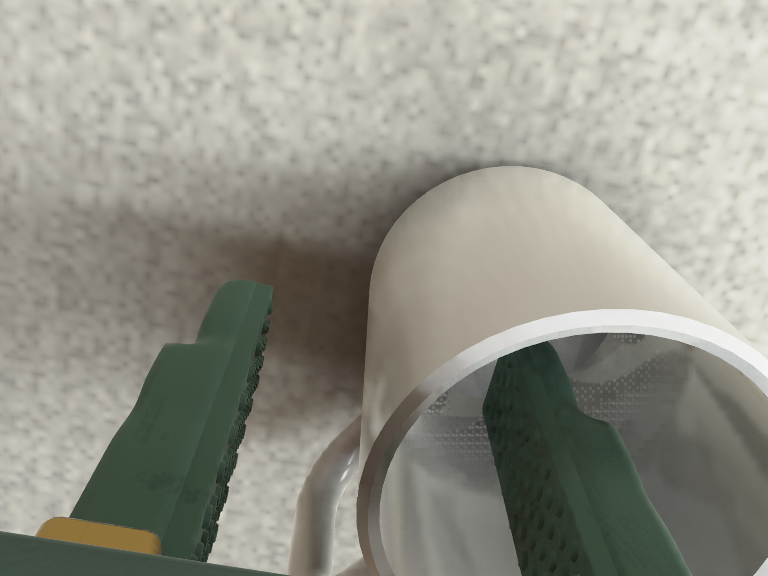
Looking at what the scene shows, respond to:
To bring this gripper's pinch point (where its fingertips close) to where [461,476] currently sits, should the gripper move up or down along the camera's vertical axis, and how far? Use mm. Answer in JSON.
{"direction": "down", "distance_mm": 35}

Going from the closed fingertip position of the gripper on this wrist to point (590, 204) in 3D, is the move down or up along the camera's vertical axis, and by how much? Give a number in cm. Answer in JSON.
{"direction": "up", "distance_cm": 3.2}

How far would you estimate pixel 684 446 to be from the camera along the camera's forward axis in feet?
0.537

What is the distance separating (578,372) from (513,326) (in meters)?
0.113

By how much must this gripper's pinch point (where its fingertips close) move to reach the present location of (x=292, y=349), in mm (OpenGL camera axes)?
(-27, -6, -69)

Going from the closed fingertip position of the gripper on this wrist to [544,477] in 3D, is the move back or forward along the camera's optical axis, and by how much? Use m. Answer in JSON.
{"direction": "back", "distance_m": 0.040}

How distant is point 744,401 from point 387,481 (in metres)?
0.071

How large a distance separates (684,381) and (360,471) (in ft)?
0.280

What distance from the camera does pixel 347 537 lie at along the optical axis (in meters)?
0.252

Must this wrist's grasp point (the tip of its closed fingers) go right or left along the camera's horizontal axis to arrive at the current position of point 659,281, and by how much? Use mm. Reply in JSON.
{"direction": "right", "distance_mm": 48}

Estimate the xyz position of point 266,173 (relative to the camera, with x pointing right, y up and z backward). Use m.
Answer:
(-0.032, 0.031, -0.198)

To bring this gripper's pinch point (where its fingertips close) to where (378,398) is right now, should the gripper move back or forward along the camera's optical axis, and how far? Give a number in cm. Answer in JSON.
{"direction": "back", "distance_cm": 2.2}

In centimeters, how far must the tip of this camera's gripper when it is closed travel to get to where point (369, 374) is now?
0.7

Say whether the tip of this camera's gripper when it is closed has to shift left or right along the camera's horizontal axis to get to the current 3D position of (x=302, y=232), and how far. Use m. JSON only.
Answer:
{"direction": "left", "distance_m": 0.023}

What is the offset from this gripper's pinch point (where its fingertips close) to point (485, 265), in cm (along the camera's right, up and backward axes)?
(1.9, 1.7, 1.6)

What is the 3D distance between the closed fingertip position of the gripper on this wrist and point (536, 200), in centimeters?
4.9

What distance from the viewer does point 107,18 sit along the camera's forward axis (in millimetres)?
181

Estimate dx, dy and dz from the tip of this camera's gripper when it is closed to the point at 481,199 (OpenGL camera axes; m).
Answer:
(0.023, 0.034, -0.018)

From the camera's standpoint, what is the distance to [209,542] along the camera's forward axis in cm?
10.0

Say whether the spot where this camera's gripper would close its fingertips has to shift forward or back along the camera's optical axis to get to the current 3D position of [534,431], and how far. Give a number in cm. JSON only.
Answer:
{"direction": "back", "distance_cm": 3.2}
